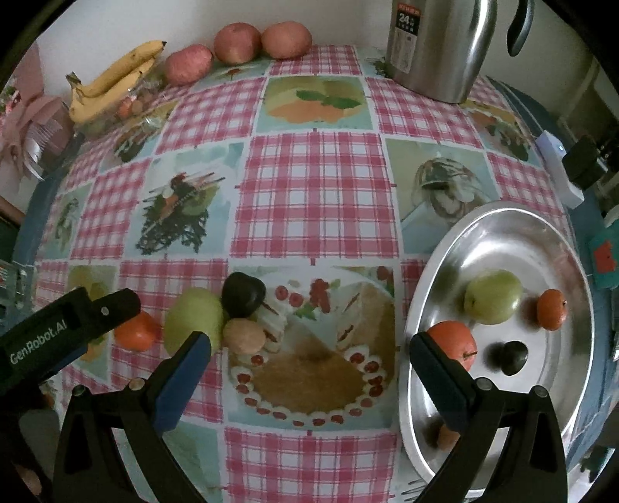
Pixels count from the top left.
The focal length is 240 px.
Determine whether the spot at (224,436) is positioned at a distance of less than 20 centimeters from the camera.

Yes

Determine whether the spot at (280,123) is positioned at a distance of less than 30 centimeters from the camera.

Yes

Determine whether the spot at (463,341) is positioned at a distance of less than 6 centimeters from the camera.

No

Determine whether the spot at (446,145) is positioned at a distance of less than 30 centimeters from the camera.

Yes

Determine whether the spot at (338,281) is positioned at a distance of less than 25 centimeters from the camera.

Yes

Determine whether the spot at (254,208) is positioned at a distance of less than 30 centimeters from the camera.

Yes

